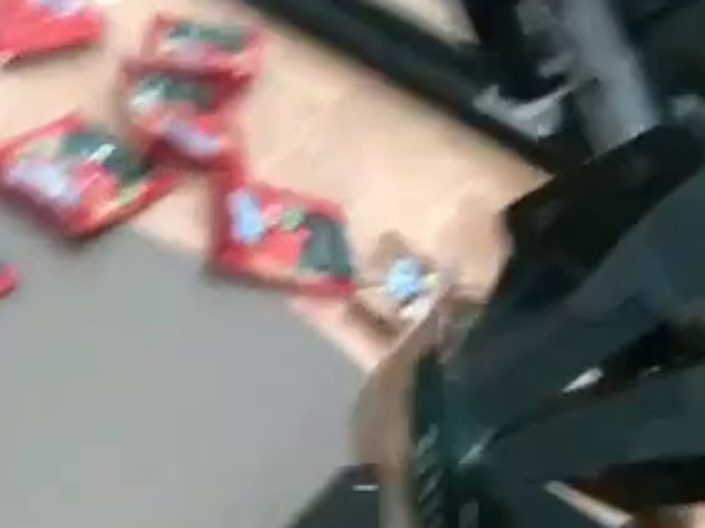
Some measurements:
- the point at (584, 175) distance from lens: 17 cm.
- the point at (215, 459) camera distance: 29 cm.
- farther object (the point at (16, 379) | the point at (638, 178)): The point at (16, 379).
